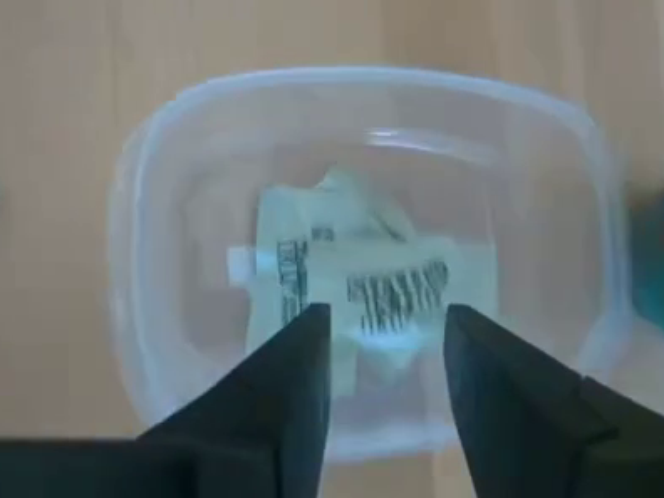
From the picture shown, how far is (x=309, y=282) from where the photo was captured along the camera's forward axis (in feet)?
0.534

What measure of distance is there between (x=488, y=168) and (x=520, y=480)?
0.152 m

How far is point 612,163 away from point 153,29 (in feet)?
0.611

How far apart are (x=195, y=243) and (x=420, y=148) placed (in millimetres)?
86

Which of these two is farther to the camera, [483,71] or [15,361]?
[483,71]

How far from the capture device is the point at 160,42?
0.167m

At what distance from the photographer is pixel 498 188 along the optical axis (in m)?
0.207

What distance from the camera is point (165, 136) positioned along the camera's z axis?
0.546 feet

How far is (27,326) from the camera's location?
152 mm

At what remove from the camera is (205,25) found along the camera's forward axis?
0.562 ft

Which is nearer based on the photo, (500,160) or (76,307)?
(76,307)

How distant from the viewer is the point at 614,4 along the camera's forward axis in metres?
0.231

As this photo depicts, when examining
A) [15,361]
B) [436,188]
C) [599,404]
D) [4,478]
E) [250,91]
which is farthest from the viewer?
[436,188]

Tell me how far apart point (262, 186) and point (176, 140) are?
0.098 ft

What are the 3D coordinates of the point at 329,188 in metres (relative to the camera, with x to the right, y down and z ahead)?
(-0.001, -0.019, 0.175)

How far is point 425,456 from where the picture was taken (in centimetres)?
19.3

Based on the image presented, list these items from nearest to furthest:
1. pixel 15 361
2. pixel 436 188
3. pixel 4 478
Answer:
pixel 4 478, pixel 15 361, pixel 436 188

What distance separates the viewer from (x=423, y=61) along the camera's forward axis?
0.648 feet

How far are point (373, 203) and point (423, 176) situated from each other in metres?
0.029

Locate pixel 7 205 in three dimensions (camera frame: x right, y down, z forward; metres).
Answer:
(-0.090, -0.012, 0.151)

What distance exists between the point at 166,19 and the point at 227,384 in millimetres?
138

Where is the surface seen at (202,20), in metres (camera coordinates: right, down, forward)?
(-0.041, -0.072, 0.171)

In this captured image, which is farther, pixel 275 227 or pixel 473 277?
pixel 473 277
